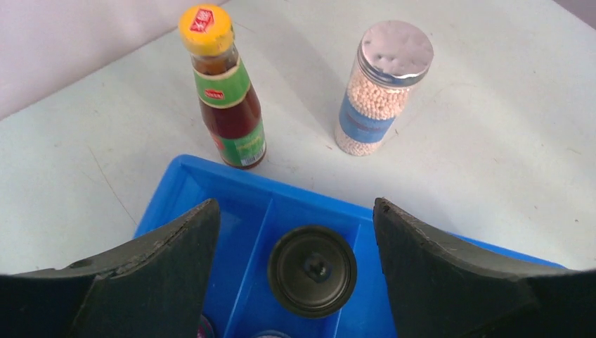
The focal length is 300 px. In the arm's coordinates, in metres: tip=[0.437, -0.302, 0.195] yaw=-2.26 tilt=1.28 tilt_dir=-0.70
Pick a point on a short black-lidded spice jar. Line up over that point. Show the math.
Short black-lidded spice jar: at (313, 270)
Going straight down, the gripper lands at: (293, 232)
Error right in the picture: about 0.012 m
Error up in the picture: about -0.025 m
Picture right, in the arm's axes = (cos(yaw), sin(yaw)) = (cos(-2.26), sin(-2.26)) = (-0.636, -0.772)
Picture up, in the arm's axes = (-sin(yaw), cos(yaw)) = (0.772, -0.636)
Move = error right * picture right + error up * picture up = 0.012 * (-0.636, -0.772) + (-0.025) * (0.772, -0.636) = (-0.027, 0.007) m
New position = tip + move = (0.437, -0.302) + (-0.027, 0.007) = (0.410, -0.295) m
Distance to move = sqrt((-0.027)^2 + 0.007^2) = 0.028 m
Already lined up (within 0.02 m)? 0.028 >= 0.02, so no
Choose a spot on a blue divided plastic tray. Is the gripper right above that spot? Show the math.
Blue divided plastic tray: at (176, 184)
Going straight down, the gripper lands at: (293, 232)
Error right in the picture: about -0.103 m
Error up in the picture: about 0.049 m
Picture right, in the arm's axes = (cos(yaw), sin(yaw)) = (cos(-2.26), sin(-2.26)) = (-0.636, -0.772)
Picture up, in the arm's axes = (-sin(yaw), cos(yaw)) = (0.772, -0.636)
Move = error right * picture right + error up * picture up = -0.103 * (-0.636, -0.772) + 0.049 * (0.772, -0.636) = (0.103, 0.048) m
New position = tip + move = (0.437, -0.302) + (0.103, 0.048) = (0.540, -0.254) m
Distance to move = sqrt(0.103^2 + 0.048^2) = 0.114 m
Lined up (within 0.02 m)? 0.114 >= 0.02, so no
